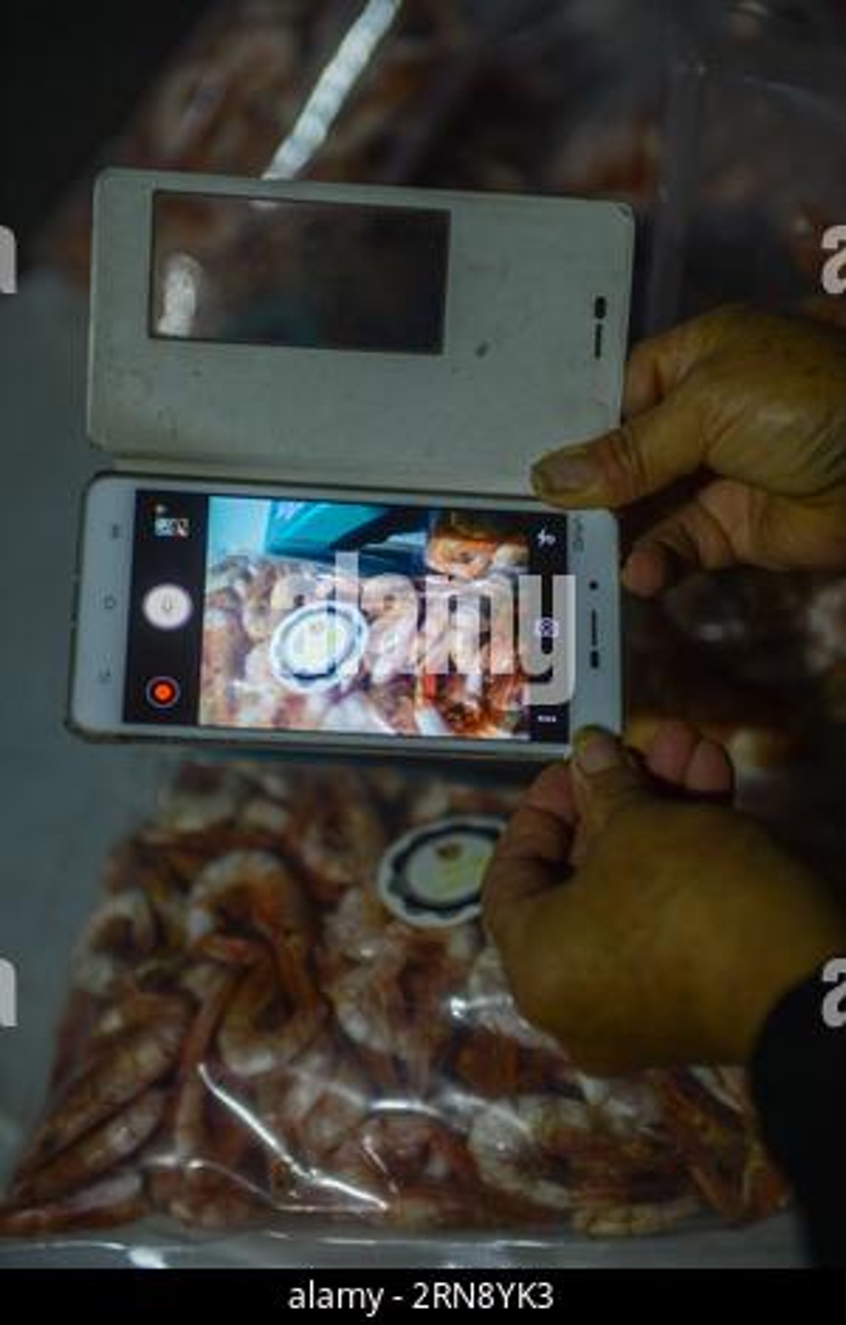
Operator: Let me know the depth of the smartphone @ (339, 621). (in millimetres)
Robot: The camera is 549 millimeters from the smartphone @ (339, 621).
Operator: Measure the straight-line distance from point (18, 387) to the smartphone @ (339, 621). (in millimetres)
Robot: Somewhere around 141 millimeters.
Operator: How far from the camera would you say point (565, 796) is? (in millimetres)
Robot: That's 550 millimeters.
Operator: Guess how far point (413, 1044) is from the lens. (in millimetres)
Robot: It's about 564 millimeters away.
Operator: Estimate how far from the lens point (779, 153) is. (in millimetres)
Robot: The depth is 624 millimeters.
